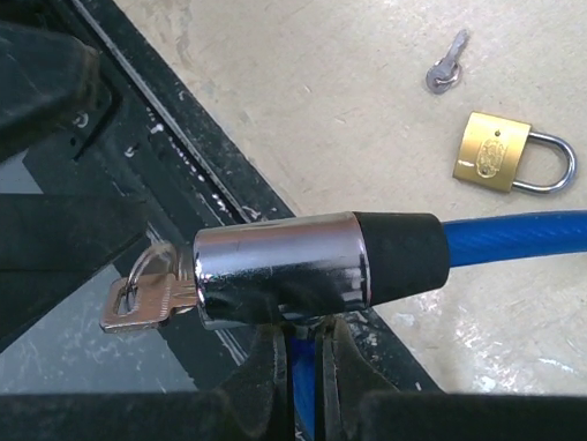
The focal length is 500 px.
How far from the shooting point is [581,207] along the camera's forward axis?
248mm

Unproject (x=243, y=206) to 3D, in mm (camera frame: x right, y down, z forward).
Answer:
(-34, -10, 347)

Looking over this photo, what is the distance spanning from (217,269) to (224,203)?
24.3 centimetres

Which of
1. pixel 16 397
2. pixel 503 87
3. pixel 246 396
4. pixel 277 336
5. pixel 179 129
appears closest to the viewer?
pixel 16 397

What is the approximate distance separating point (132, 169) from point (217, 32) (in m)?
0.121

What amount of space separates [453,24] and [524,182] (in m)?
0.094

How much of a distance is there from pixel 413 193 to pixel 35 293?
202 mm

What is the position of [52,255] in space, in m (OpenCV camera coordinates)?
(-0.079, 0.012, 0.167)

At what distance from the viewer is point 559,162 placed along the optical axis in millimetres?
251

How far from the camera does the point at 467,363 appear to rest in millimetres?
284

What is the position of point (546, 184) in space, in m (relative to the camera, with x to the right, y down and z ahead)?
(0.132, -0.019, 0.255)

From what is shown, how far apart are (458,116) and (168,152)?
0.676 ft

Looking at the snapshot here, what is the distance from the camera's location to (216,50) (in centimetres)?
34.4

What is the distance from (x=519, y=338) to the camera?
0.269 meters

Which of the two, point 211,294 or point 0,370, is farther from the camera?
point 0,370

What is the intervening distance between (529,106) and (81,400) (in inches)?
10.63

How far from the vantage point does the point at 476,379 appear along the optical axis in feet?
0.925

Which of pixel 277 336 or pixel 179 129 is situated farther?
pixel 179 129

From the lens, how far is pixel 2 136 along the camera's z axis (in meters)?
0.086

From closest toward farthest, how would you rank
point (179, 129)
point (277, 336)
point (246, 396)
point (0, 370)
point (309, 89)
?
point (246, 396)
point (277, 336)
point (309, 89)
point (179, 129)
point (0, 370)

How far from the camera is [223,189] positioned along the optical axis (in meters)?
0.353

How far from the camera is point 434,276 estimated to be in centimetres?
11.9
